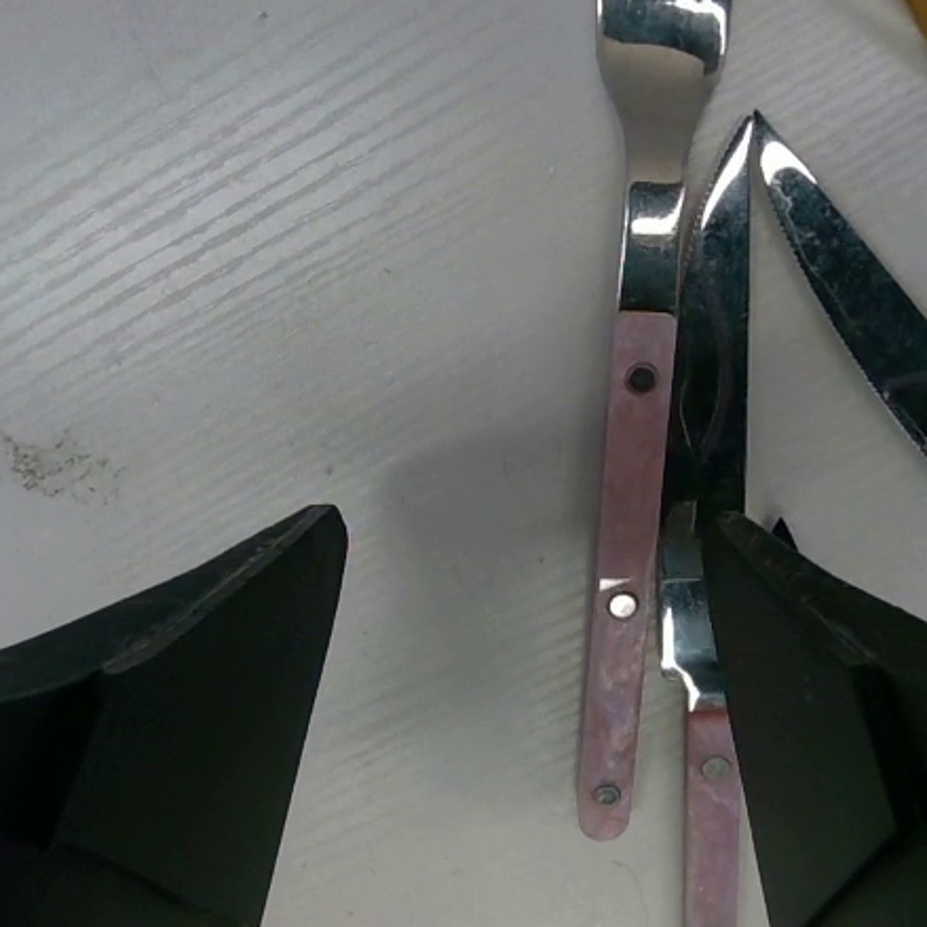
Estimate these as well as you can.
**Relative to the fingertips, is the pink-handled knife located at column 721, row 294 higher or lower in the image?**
Higher.

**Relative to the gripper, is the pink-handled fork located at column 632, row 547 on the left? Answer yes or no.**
No.

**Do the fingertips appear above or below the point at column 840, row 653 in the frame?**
Above.

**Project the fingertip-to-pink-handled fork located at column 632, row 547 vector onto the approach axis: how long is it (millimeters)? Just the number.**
6

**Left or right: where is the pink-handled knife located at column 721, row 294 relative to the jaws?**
right

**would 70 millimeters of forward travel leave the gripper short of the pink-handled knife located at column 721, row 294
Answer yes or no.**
No.

